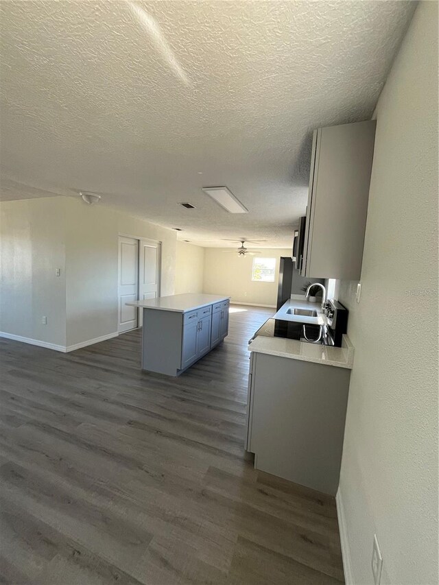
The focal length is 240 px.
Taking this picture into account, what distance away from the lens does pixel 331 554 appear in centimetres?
123

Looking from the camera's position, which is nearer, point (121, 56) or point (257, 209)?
point (121, 56)

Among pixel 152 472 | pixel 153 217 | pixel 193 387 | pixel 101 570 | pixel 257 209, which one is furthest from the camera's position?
pixel 153 217

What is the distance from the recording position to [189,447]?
6.34 ft

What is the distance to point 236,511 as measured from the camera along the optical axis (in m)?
1.43

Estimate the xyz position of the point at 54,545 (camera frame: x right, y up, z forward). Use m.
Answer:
(-0.83, -1.28, 1.21)

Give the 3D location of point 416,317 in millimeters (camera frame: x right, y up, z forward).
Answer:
(575, -74, 701)

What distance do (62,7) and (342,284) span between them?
8.12ft

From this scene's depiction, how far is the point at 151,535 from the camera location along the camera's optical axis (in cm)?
127

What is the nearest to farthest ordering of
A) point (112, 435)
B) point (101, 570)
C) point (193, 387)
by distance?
1. point (101, 570)
2. point (112, 435)
3. point (193, 387)

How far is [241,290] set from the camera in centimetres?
987

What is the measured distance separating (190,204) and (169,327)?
6.09 feet

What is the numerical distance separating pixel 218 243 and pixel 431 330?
8242mm

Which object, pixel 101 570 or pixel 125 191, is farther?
pixel 125 191

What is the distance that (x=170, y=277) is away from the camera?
6.51m

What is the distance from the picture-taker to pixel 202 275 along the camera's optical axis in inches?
413

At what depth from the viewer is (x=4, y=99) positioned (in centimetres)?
148

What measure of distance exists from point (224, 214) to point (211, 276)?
20.9 ft

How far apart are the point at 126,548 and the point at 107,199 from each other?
3871mm

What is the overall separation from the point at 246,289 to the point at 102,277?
631 centimetres

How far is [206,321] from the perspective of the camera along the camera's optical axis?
3.73m

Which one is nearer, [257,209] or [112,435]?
[112,435]

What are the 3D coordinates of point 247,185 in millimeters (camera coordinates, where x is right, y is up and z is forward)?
(324, 1218, 2727)
